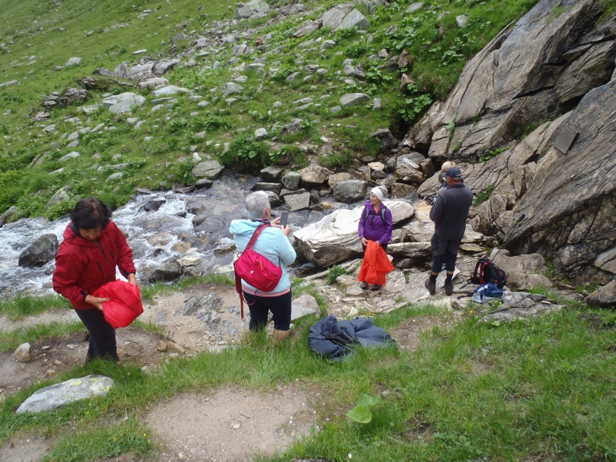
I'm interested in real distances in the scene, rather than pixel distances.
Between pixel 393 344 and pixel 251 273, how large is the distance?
8.13 ft

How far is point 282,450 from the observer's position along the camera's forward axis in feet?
13.0

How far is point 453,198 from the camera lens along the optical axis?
7176 millimetres

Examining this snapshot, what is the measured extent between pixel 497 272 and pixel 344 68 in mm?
13799

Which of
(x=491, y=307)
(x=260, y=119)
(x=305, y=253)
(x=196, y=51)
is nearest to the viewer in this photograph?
(x=491, y=307)

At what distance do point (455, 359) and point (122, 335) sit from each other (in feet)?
19.1

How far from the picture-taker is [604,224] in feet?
22.7

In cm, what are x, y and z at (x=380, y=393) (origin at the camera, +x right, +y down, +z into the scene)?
(90, 201, 465)

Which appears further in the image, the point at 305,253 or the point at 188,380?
the point at 305,253

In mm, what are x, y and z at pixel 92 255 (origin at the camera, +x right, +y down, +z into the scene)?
(-2712, 302, 4719)

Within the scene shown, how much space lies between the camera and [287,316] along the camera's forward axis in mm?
5758

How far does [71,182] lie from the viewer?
1518 centimetres

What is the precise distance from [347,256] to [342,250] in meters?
0.23

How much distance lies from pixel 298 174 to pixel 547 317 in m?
10.3

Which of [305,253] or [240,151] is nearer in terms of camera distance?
[305,253]

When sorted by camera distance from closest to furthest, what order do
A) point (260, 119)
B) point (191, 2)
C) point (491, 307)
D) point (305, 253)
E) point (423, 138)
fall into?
1. point (491, 307)
2. point (305, 253)
3. point (423, 138)
4. point (260, 119)
5. point (191, 2)

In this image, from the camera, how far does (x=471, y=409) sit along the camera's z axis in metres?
4.01

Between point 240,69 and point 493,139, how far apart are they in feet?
48.8

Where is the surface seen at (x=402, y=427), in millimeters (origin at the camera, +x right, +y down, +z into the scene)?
(1012, 2102, 4016)

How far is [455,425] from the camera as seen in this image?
3.86 metres

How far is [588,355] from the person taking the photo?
4527mm

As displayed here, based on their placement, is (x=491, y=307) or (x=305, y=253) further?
(x=305, y=253)

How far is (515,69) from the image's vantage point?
38.9 ft
